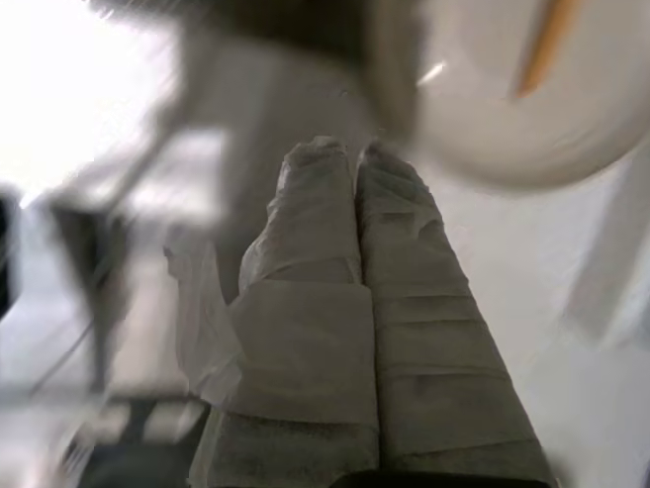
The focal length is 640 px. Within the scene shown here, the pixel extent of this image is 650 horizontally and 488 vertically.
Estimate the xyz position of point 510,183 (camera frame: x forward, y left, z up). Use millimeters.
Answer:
(366, -104, 35)

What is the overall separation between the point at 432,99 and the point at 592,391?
0.793 ft

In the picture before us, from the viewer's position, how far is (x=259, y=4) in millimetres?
325

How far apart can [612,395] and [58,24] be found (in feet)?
1.379

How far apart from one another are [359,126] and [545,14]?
0.118 m

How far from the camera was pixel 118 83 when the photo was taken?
0.311 m

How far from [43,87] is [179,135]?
0.070 m

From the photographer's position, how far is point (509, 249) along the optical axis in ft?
1.323

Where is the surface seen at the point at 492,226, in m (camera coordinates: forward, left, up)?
(0.396, -0.101, 0.011)

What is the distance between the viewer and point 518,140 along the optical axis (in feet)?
1.196

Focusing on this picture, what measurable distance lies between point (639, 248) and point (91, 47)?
32.7 centimetres

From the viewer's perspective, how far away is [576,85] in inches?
14.18

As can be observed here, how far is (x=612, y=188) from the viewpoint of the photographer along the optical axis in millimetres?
399

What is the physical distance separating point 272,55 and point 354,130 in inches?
2.34

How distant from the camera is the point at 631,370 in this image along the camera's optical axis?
1.482ft

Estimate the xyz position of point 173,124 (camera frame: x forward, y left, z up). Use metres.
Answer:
(0.325, 0.079, 0.062)

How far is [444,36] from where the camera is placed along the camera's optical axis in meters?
0.338

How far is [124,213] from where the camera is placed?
0.329m
